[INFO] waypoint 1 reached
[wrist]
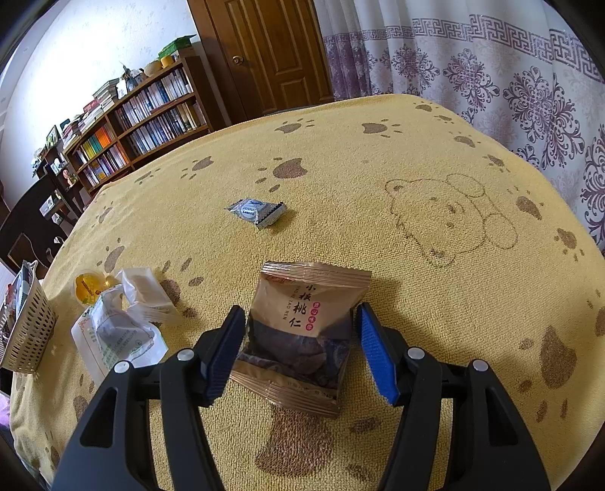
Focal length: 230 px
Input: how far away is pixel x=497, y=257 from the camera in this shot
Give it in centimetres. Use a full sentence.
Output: The distance from the camera to pixel x=497, y=257 is 12.0 cm.
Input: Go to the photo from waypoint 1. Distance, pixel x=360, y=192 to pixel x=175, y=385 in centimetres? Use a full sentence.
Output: The actual distance between pixel x=360, y=192 and pixel x=175, y=385 is close to 18.9 cm.
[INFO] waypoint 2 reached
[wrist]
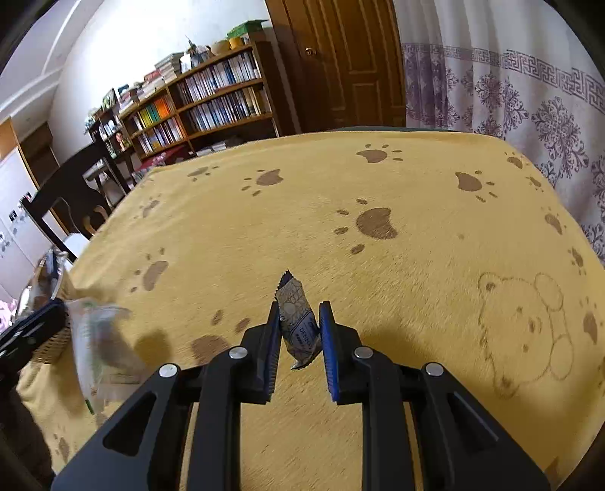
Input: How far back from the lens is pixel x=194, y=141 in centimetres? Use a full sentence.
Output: Pixel x=194, y=141 lies at roughly 166.8 cm from the camera.
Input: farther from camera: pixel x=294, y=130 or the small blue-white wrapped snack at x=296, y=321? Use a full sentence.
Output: Of pixel x=294, y=130 and the small blue-white wrapped snack at x=296, y=321, the camera is farther from pixel x=294, y=130.
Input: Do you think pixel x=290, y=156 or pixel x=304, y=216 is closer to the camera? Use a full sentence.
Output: Pixel x=290, y=156 and pixel x=304, y=216 differ in depth, and the closer of them is pixel x=304, y=216.
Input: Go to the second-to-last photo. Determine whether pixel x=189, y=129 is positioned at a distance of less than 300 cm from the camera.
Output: Yes
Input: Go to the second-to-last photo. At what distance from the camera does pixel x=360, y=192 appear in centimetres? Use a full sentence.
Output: The range from the camera to pixel x=360, y=192 is 19.4 cm.
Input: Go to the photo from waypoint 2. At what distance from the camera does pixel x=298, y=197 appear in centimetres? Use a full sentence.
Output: Pixel x=298, y=197 lies at roughly 26.1 cm from the camera.
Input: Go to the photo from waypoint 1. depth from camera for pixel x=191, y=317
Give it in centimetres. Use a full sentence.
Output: The picture puts pixel x=191, y=317 at a depth of 14.8 cm.
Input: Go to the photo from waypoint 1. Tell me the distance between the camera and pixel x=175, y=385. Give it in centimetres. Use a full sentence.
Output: In camera coordinates, pixel x=175, y=385 has a depth of 5.5 cm.
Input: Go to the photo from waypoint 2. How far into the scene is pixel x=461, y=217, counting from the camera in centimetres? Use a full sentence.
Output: The camera's distance to pixel x=461, y=217 comes out to 18.7 cm.
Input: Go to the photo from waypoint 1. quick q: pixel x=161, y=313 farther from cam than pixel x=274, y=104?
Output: No
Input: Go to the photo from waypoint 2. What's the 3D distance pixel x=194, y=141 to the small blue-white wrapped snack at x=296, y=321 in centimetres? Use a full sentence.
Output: Pixel x=194, y=141 and the small blue-white wrapped snack at x=296, y=321 sit about 203.0 cm from each other.
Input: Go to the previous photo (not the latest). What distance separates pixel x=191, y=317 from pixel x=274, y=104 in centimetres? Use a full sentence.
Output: The distance from pixel x=191, y=317 to pixel x=274, y=104 is 168.6 cm.
